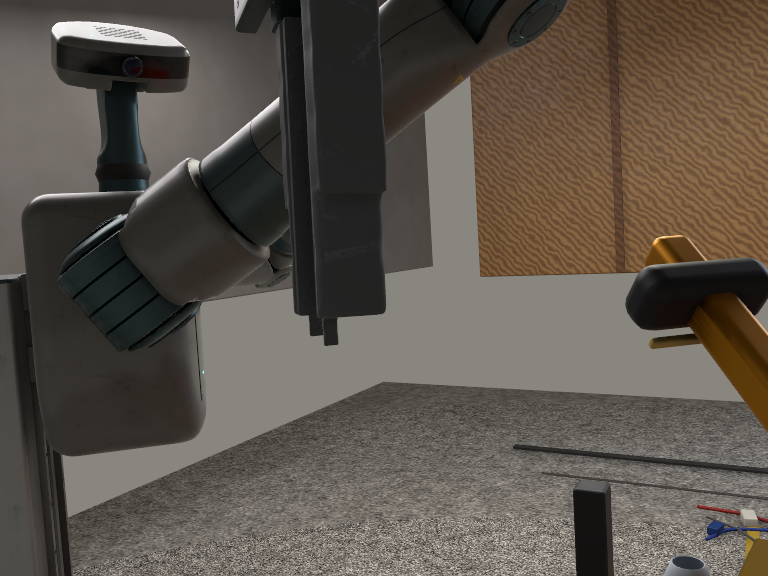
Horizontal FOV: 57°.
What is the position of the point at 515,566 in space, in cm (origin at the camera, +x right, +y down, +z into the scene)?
(55.9, 118.3, 297.5)

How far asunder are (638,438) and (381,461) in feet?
5.607

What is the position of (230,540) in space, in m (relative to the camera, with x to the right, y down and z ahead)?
(-0.748, 1.230, 3.411)

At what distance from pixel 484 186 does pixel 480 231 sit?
0.961 ft

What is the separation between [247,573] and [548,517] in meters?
1.468

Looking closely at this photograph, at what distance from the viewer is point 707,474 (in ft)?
12.811

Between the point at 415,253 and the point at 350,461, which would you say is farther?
the point at 415,253

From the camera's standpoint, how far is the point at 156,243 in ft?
1.982

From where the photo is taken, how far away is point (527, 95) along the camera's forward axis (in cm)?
436.1

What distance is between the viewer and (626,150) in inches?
161.70

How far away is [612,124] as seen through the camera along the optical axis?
162.21 inches

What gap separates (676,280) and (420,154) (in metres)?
5.334

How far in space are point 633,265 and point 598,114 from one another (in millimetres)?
921

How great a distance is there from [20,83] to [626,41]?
125.12 inches

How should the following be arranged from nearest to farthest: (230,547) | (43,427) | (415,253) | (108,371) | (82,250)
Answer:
(82,250) → (108,371) → (43,427) → (230,547) → (415,253)

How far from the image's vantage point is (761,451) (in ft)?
13.876

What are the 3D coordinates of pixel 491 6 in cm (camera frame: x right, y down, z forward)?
(8.3, -21.6, 53.8)

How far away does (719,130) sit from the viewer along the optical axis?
3.862 metres

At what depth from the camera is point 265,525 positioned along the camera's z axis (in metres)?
3.567

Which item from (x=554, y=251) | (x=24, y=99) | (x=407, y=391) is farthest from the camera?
(x=407, y=391)

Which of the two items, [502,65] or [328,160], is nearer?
[328,160]

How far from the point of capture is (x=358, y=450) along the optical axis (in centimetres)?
473.4
